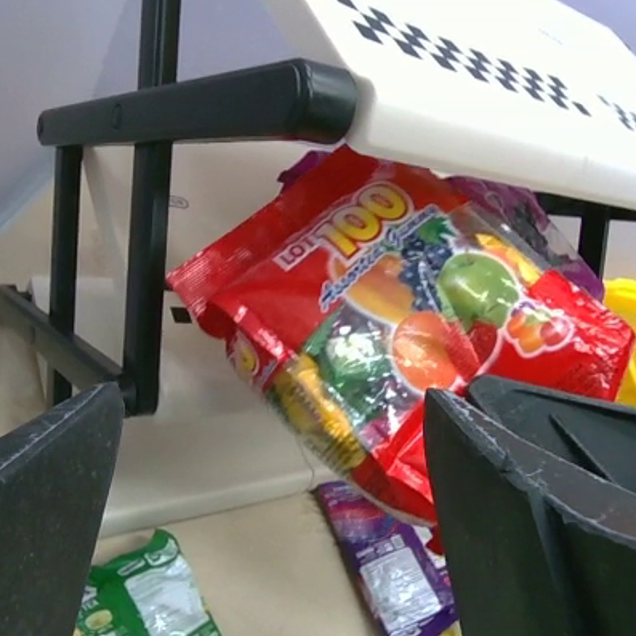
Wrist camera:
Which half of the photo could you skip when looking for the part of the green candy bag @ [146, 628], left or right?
right
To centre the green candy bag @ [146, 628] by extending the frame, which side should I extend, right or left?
left
